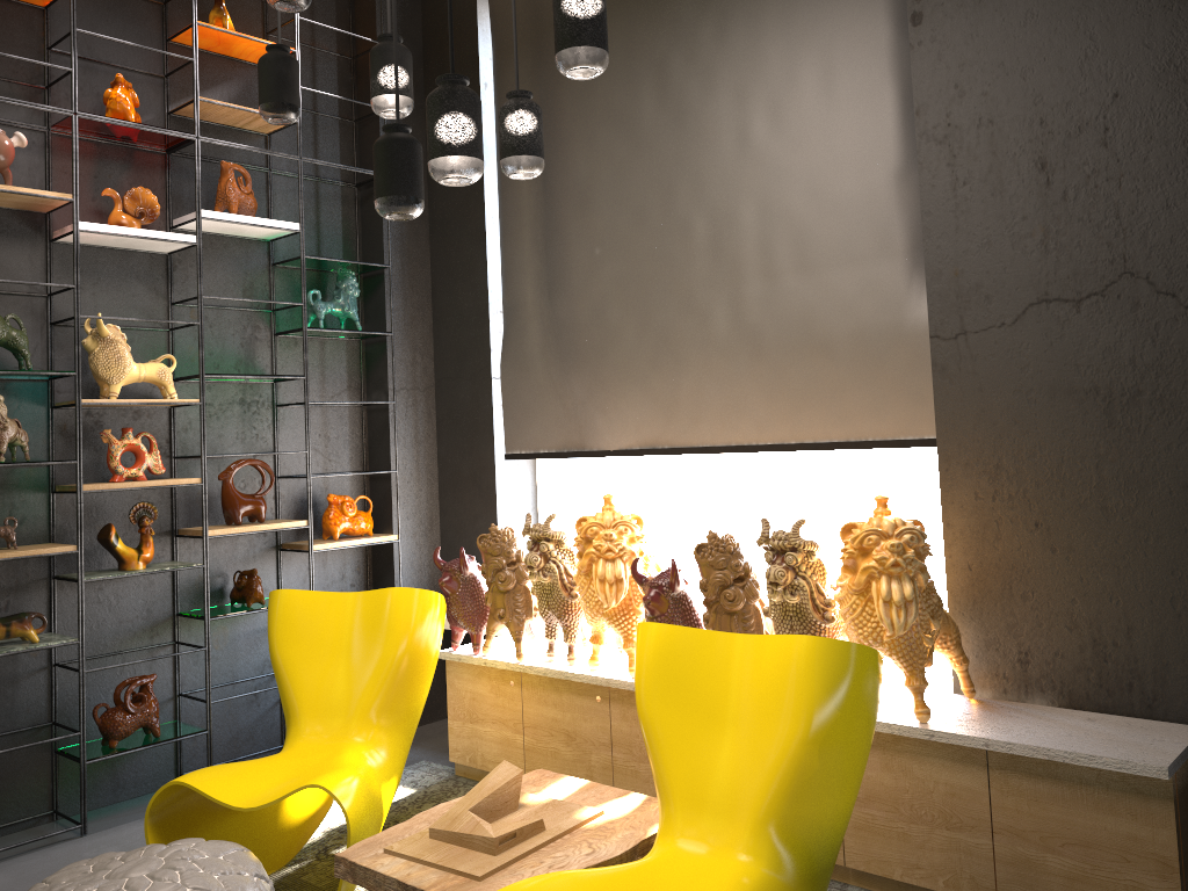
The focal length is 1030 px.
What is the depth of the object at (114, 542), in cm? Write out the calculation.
Endpoints: (139, 502), (139, 570)
Actual span ≈ 27.4 cm
Apparent span = 570 - 502 = 68 px
Depth = focal length · actual span / apparent span = 1030 · 27.4 / 68 = 415.0 cm
